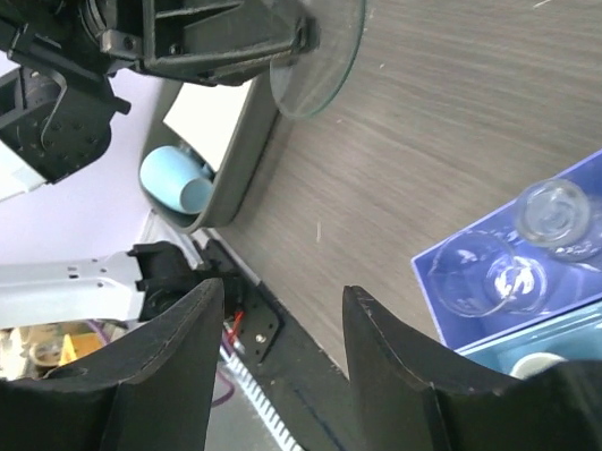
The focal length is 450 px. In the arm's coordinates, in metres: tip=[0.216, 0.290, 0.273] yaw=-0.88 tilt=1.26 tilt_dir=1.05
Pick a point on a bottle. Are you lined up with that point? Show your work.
Bottle: at (578, 227)
Where the gripper would land if lowered straight down: (548, 322)
Error right in the picture ~ 0.050 m
Error up in the picture ~ 0.044 m
Picture right, in the arm's axes = (cos(yaw), sin(yaw)) = (cos(-0.88), sin(-0.88)) = (0.637, -0.771)
Picture up, in the arm's axes = (-sin(yaw), cos(yaw)) = (0.771, 0.637)
Move = error right * picture right + error up * picture up = 0.050 * (0.637, -0.771) + 0.044 * (0.771, 0.637) = (0.066, -0.011) m
New position = tip + move = (0.216, 0.290) + (0.066, -0.011) = (0.282, 0.279) m
Length of the move = sqrt(0.066**2 + (-0.011)**2) = 0.067 m
Lined up (within 0.02 m)? 0.067 >= 0.02, so no
